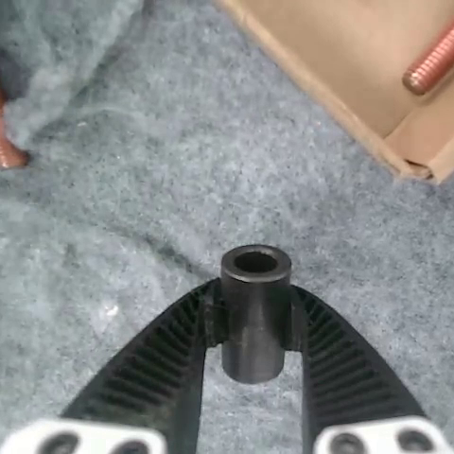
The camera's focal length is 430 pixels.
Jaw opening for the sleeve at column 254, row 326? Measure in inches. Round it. About 1 in
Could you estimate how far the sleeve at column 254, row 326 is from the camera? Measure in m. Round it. About 0.11 m
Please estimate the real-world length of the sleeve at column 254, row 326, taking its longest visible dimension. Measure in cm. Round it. About 4 cm
